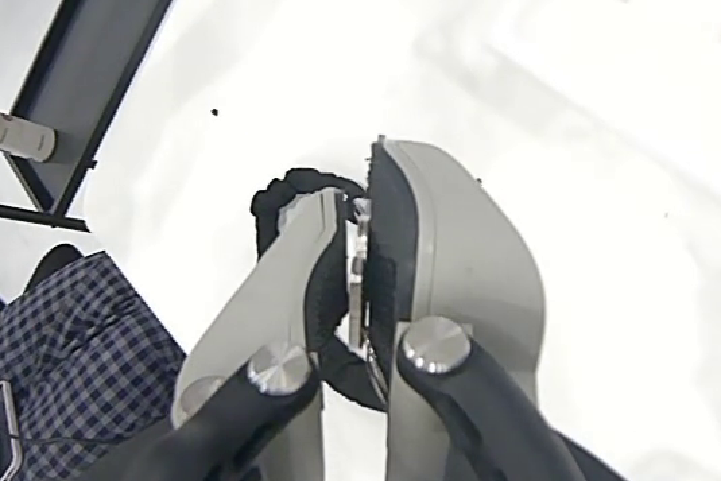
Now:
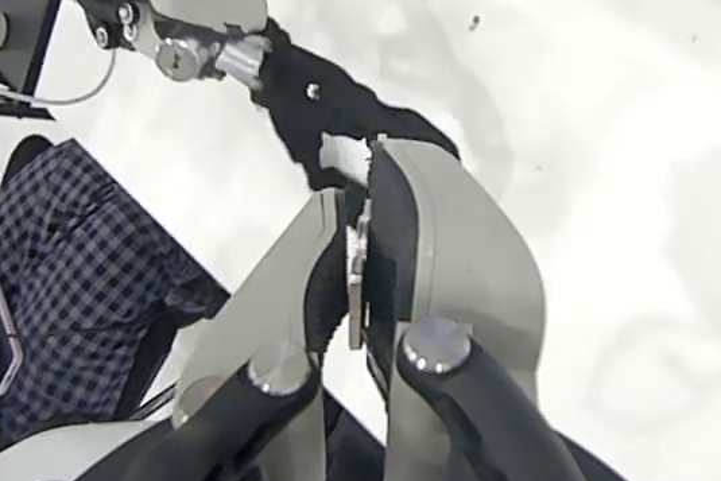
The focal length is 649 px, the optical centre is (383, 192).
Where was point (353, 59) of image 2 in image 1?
hidden
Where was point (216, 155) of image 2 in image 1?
[235, 281]
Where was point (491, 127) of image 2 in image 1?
hidden
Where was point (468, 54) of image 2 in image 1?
hidden
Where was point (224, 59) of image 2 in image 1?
moved
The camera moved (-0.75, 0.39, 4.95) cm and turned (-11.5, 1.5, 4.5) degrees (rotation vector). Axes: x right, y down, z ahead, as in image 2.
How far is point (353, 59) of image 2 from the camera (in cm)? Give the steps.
In image 1: hidden, so can't triangulate
Depth by eye ≈ 48.8 cm
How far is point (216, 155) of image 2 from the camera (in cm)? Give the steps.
In image 1: (235, 281)
Lens distortion: small
Corrected for the turn = (235, 281) rotated by (11.5, -1.5, -4.5) degrees = (221, 162)
Shift in y = 162 − 155 = 7 px, too small to triangulate
Depth by eye ≈ 56.9 cm
